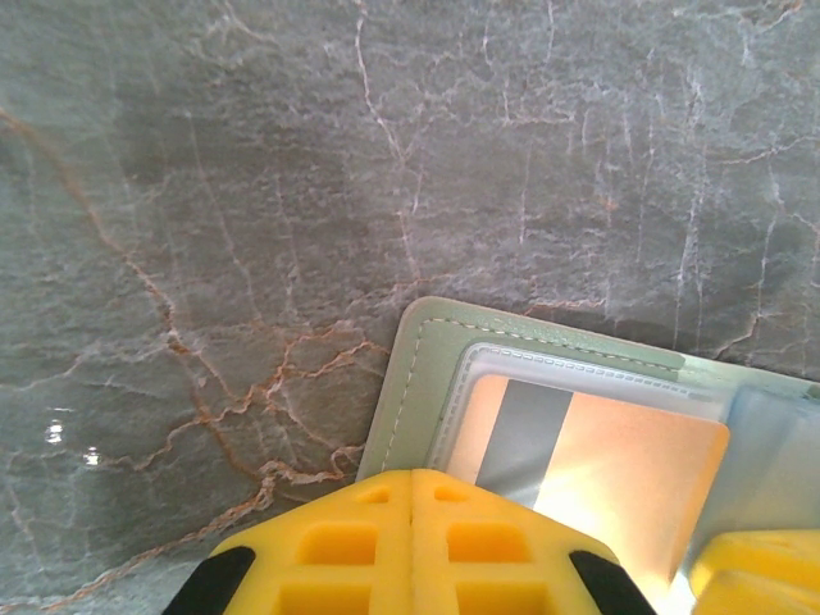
- How far to the side of the end effector does the tan-orange credit card @ (615, 456) lie?
A. right 4.2 cm B. left 4.2 cm
- A. right 4.2 cm
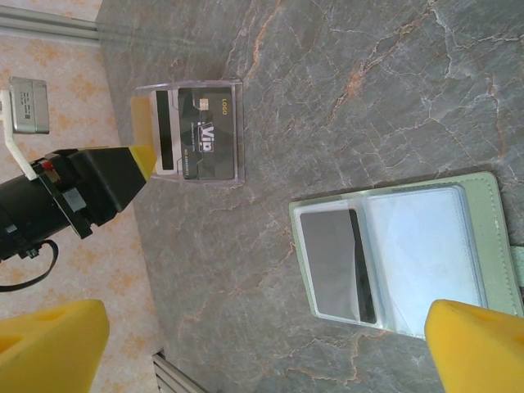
- How far to the side of the end effector does the card holder @ (490, 246) lie?
A. right 12.3 cm B. left 12.3 cm
- A. right 12.3 cm
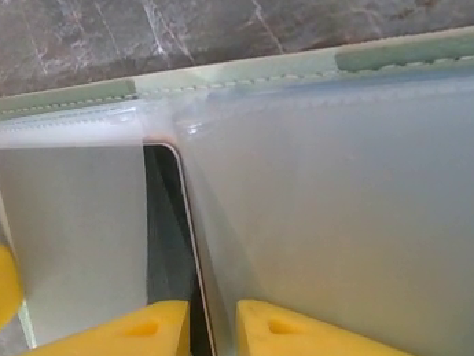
- How far to the side of the end effector does the pale card @ (63, 224) lie?
A. left 3.3 cm B. right 3.3 cm
- A. left 3.3 cm
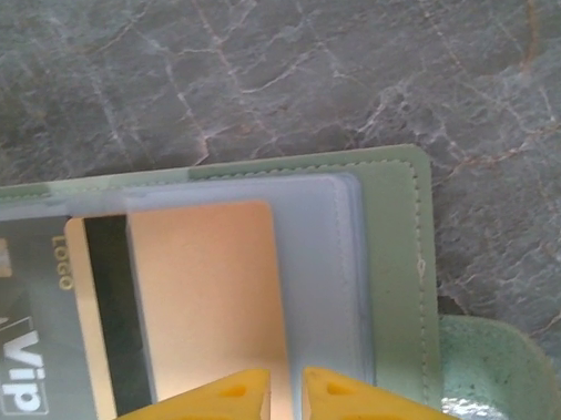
- How far to the side of the end effector does the unheld card holder @ (397, 238) lie?
A. left 2.6 cm B. right 2.6 cm
- B. right 2.6 cm
